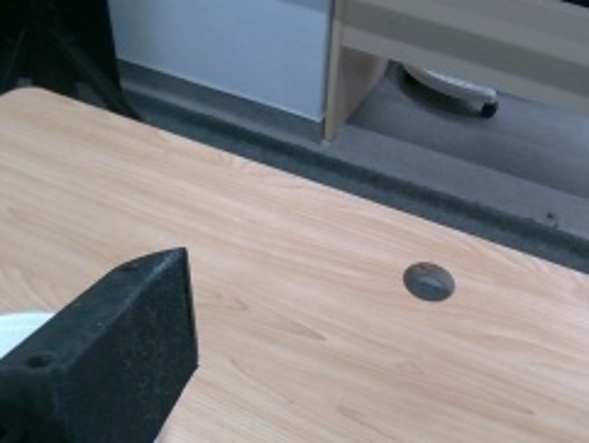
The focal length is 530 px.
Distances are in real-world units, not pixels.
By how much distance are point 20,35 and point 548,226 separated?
59.63 inches

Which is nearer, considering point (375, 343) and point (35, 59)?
point (375, 343)

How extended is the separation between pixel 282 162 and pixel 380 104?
1.714ft

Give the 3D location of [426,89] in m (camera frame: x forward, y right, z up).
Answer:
(2.026, 0.516, 0.514)

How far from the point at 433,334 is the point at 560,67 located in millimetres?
1101

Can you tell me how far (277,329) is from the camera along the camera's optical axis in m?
0.439

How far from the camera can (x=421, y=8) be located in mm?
1349

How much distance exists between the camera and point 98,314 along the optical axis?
0.075 meters

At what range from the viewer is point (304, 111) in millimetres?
1682

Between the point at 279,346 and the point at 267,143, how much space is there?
1.312 metres

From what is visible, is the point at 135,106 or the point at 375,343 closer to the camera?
the point at 375,343

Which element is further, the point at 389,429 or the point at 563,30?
the point at 563,30

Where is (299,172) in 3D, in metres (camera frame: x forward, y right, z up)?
(1.585, 0.021, 0.143)

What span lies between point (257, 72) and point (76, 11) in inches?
19.54

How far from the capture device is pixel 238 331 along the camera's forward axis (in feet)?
1.434

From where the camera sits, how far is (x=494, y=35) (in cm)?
129.7

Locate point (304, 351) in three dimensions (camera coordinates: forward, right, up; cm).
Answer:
(42.3, 0.9, -10.3)

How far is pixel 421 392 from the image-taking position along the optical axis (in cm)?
39.6

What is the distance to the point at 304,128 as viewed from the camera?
1.699 m

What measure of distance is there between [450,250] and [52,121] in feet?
1.539

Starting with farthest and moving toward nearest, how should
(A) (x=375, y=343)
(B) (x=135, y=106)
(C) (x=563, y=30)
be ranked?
1. (B) (x=135, y=106)
2. (C) (x=563, y=30)
3. (A) (x=375, y=343)

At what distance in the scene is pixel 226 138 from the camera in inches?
66.80

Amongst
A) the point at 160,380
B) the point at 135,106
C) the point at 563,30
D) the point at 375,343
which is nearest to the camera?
the point at 160,380
